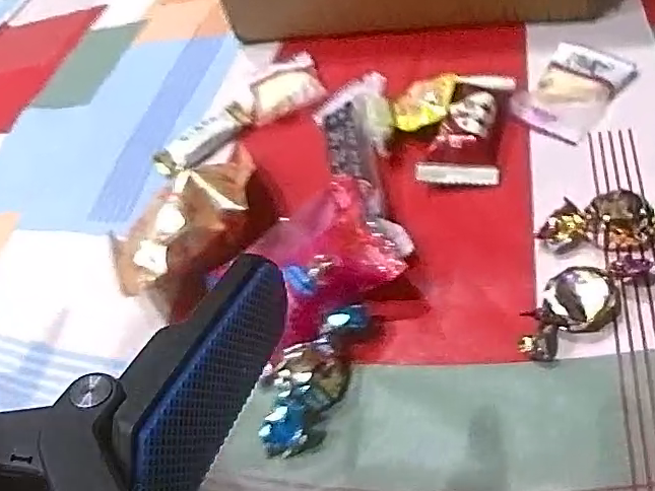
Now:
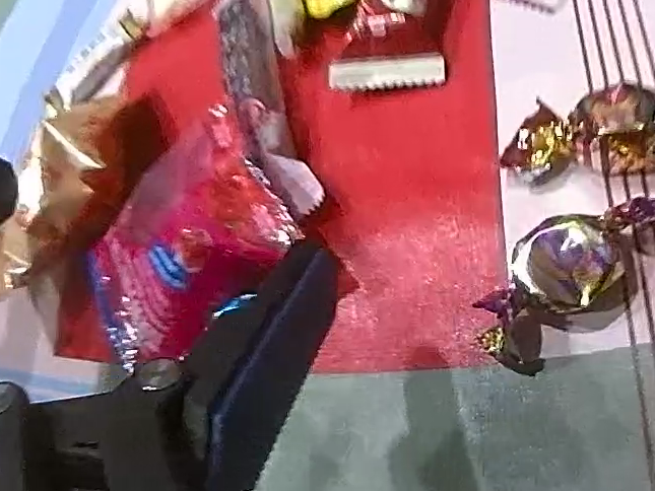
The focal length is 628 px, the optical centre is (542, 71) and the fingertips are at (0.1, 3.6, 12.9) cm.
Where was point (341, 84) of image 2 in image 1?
[424, 178]
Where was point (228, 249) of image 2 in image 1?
[351, 270]
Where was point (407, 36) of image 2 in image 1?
[474, 150]
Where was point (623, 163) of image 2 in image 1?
[617, 241]
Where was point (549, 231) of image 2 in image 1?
[570, 275]
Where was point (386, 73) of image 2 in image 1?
[456, 174]
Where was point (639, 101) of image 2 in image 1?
[630, 201]
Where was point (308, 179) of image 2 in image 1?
[402, 236]
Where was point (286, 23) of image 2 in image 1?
[382, 132]
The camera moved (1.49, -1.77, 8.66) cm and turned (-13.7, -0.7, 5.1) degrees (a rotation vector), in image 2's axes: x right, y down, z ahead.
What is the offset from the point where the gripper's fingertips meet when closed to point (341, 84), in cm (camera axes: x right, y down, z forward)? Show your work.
Match in image 1: (424, 178)
Lens distortion: small
Without the rotation = (424, 178) rotated by (13.7, 0.7, -5.1) degrees = (437, 36)
Parallax in x = 437 - 341 = 96 px
Pixels from centre = 437 - 542 = -105 px
Depth = (focal length × move right - pixels from centre × move ahead) / parallax = (628 × 1.49 - (-105) × 8.66) / 96 = (935.72 - (-909.3)) / 96 = 1845.02 / 96 = 19.2 cm
Right of the camera ≈ -6.4 cm
Down from the camera ≈ 0.4 cm
From the fingertips = (right, down, depth) - fingertips = (-6.4, 0.4, 19.2) - (0.1, 3.6, 12.9) = (-6.5, -3.2, 6.3) cm
Is that point where the fingertips would close? no
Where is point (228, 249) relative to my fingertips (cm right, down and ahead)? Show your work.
Match in image 1: (351, 270)
Lens distortion: too large to triangulate
Depth by eye ≈ 13.5 cm
Right of the camera ≈ -7.7 cm
Down from the camera ≈ 4.3 cm
From the fingertips = (right, down, depth) - fingertips = (-7.7, 4.3, 13.5) - (0.1, 3.6, 12.9) = (-7.8, 0.7, 0.6) cm
Is that point where the fingertips would close? no
